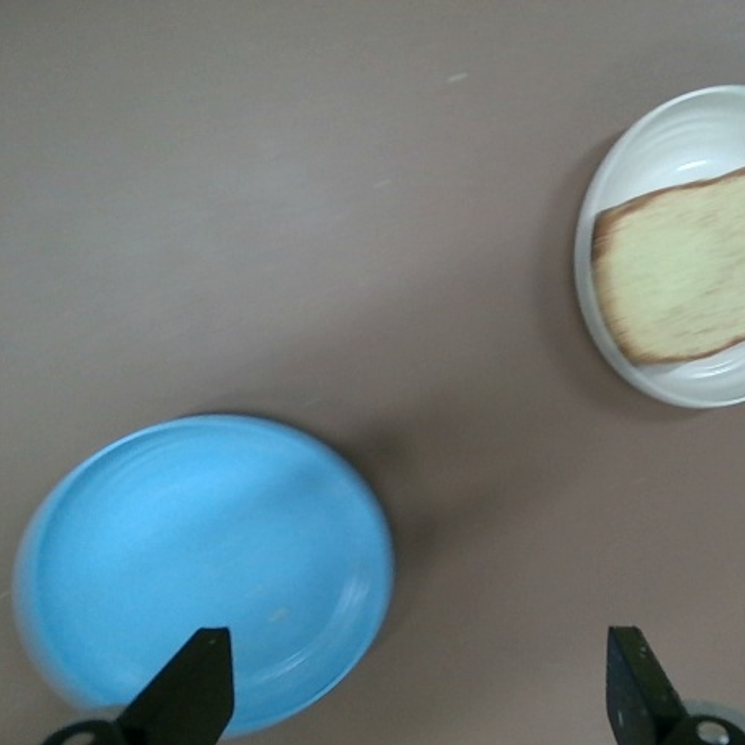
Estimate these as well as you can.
Before grasping the top slice, does the gripper need to go left? (yes/no)
no
how far in front of the tool tip is the blue plate located at <207, 519>, along the approach
[m] Round it. Answer in a sentence.
Along where the gripper points, the separation between its tips and the blue plate located at <207, 519> is 0.21 meters.
Is the top slice beyond where the jaws end up after a 0.1 meters advance along their pointing direction? (yes/no)
yes
wrist view, how much up or down to line the jaws with the top slice? [m] Round it. Answer in a sentence.
In the gripper frame, the vertical correction needed to align with the top slice is 0.13 meters up.
For the blue plate located at <207, 519>, what's the left/right correction for the gripper? [m] Round it. Answer in a sentence.
The lateral offset of the blue plate located at <207, 519> from the gripper fingertips is 0.14 meters left.
